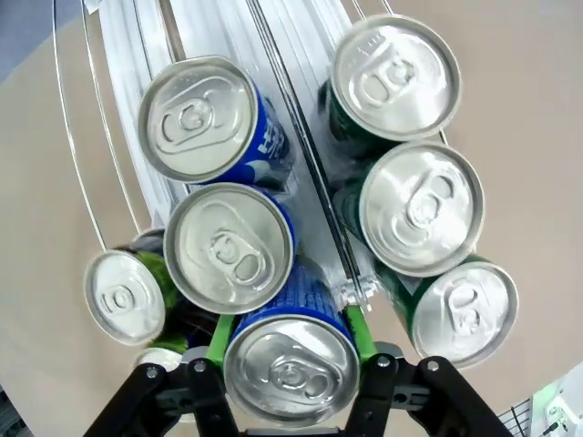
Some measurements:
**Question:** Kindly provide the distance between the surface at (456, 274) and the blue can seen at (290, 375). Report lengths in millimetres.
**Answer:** 77 millimetres

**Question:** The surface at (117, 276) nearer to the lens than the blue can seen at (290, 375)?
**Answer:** no

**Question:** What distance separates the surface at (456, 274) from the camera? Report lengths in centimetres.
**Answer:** 12.1 centimetres

